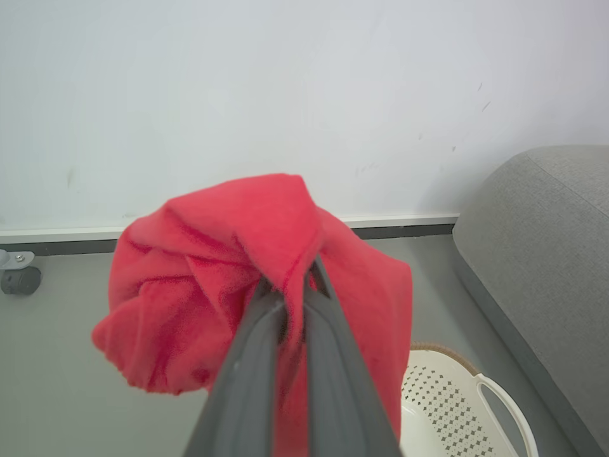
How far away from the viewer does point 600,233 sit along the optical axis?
416 mm

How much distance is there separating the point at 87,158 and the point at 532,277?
2.567 feet

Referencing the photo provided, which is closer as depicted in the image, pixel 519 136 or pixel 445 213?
pixel 519 136

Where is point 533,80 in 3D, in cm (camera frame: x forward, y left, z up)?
(60.9, -45.1, 29.1)

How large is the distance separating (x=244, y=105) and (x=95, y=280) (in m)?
0.466

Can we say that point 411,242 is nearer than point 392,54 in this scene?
No

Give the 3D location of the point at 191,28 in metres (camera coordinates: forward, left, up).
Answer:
(0.444, 0.166, 0.294)

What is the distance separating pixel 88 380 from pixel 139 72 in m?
0.502

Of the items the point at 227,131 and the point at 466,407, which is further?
the point at 227,131

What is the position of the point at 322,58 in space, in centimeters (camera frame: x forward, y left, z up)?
(50.9, -3.0, 27.9)

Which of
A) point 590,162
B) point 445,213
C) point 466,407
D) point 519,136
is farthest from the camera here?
point 445,213

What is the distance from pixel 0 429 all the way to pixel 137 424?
20.1 centimetres

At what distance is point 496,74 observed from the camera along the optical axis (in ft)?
1.923

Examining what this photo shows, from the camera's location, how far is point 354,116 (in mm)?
583

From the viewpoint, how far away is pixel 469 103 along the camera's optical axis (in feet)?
2.017

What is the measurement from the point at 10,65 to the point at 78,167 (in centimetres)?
17.6

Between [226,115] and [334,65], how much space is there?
203 mm

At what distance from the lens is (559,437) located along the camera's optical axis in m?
0.477

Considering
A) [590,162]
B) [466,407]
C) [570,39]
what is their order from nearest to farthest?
[466,407], [590,162], [570,39]

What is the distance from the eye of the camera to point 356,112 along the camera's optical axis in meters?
0.579

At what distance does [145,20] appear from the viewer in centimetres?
42.6

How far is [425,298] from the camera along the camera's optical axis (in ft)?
2.234

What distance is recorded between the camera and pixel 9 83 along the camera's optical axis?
0.428 meters
